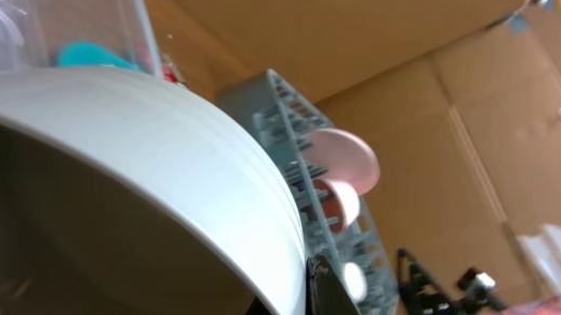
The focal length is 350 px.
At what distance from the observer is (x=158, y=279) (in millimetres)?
123

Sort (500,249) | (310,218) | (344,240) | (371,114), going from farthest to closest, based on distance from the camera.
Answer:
1. (371,114)
2. (500,249)
3. (344,240)
4. (310,218)

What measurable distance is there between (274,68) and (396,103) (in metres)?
0.452

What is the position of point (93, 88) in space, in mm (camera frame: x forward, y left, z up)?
(71, 37, 14)

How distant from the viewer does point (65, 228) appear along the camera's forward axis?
0.390 ft

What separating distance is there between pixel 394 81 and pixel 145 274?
1.123 metres

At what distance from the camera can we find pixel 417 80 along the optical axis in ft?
3.590

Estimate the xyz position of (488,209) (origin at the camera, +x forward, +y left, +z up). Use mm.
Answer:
(977, -607, -152)

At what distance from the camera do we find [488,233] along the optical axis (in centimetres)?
96.9

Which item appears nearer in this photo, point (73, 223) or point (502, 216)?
point (73, 223)

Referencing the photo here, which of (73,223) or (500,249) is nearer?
(73,223)

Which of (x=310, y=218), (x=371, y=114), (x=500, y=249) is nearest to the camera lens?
(x=310, y=218)

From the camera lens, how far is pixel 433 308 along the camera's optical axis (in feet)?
1.479

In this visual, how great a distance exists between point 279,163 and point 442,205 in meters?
0.701

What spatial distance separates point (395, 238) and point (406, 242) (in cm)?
3.4

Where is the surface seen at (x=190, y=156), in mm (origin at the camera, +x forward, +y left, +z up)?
(67, 17, 0)

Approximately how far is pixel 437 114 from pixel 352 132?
27.3 cm

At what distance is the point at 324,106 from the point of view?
1.202 metres

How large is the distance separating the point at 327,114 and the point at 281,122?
0.672m

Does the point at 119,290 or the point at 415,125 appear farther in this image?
the point at 415,125

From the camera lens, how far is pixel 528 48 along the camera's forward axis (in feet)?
3.232

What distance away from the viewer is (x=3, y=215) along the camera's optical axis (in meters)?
0.110

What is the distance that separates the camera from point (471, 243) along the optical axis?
0.982 meters
